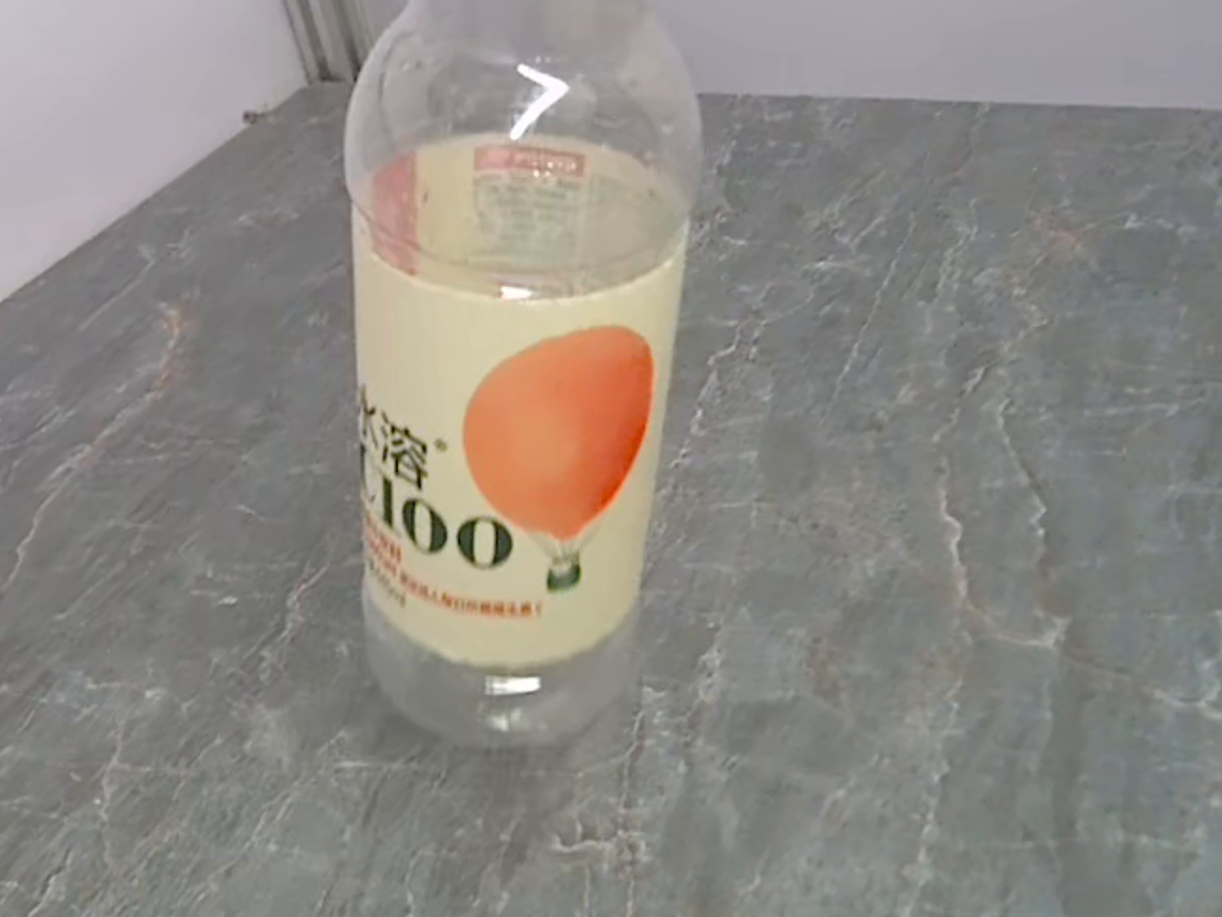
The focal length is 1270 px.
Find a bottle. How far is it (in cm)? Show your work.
Position in the image: (519, 159)
Edges: (344, 166), (706, 153)
Span in pixels = sqrt((706 - 344)^2 + (166 - 153)^2) = 362 px
Physical span ≈ 6.4 cm
Distance from the camera = focal length * physical span / span in pixels = 1270 * 6.4 / 362 = 22.5 cm
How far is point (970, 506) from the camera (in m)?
0.35
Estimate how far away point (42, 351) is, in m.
0.56
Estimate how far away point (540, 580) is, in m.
0.26
